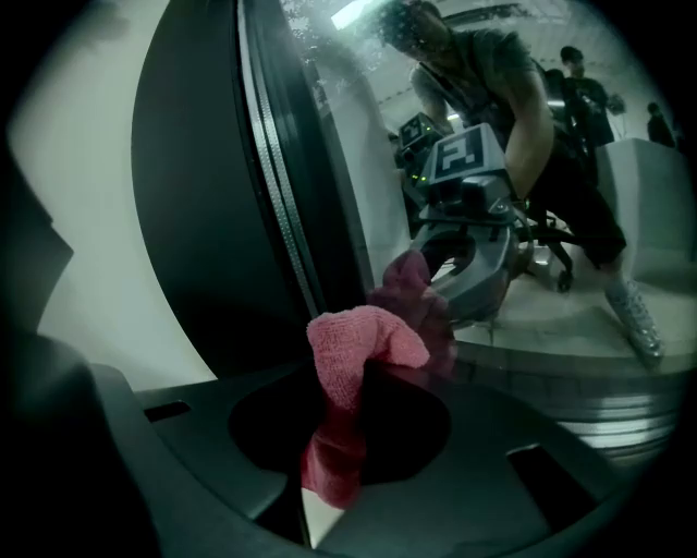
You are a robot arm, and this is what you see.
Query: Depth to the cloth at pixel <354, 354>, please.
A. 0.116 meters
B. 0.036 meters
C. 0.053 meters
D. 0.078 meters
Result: D
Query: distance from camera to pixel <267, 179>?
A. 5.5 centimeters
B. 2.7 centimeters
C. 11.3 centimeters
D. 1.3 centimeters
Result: C
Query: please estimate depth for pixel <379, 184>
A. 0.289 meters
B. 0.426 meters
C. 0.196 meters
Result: A
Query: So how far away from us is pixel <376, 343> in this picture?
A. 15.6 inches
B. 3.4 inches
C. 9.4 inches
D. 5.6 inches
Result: B
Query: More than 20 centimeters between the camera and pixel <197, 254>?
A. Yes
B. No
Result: B
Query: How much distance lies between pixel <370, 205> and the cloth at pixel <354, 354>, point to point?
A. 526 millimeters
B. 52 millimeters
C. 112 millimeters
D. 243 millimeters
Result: D
